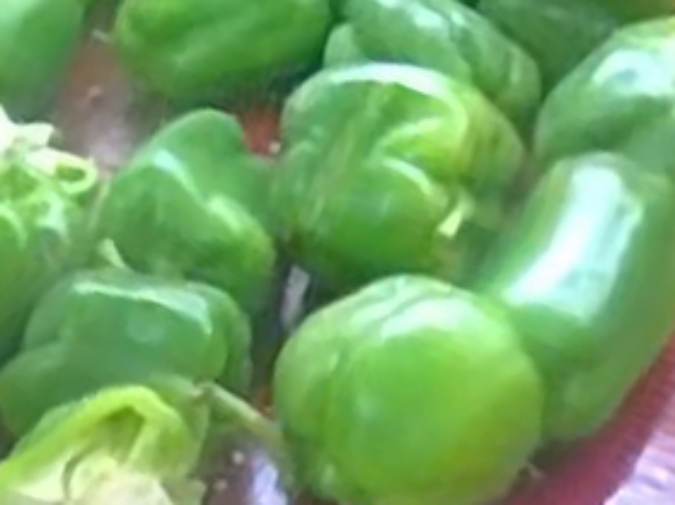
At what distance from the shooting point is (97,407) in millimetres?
546

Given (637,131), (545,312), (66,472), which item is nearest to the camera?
(66,472)

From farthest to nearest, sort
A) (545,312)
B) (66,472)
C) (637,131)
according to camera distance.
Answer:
(637,131) > (545,312) > (66,472)

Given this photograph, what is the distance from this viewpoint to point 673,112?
2.314ft

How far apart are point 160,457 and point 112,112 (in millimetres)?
312

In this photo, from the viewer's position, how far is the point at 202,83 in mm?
798

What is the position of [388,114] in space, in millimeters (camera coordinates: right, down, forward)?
(21, -56, 667)

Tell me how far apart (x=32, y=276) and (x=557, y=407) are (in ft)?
0.664

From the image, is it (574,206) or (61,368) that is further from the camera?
(574,206)

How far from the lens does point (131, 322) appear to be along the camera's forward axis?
0.580 meters

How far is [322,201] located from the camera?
667 millimetres

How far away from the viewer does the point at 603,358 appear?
2.057 feet

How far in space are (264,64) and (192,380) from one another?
263mm

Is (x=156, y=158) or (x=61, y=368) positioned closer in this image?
(x=61, y=368)

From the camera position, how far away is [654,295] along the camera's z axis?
0.645 meters

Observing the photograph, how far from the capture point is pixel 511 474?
59.6cm

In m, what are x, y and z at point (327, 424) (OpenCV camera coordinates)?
(-0.004, 0.061, 0.582)

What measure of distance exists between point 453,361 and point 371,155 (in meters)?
0.118

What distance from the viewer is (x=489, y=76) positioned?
2.431 ft

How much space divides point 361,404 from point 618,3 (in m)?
0.302

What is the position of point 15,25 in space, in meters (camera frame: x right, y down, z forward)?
(-0.151, -0.107, 0.755)

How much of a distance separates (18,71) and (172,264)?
0.174 metres

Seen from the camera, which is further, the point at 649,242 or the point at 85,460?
the point at 649,242
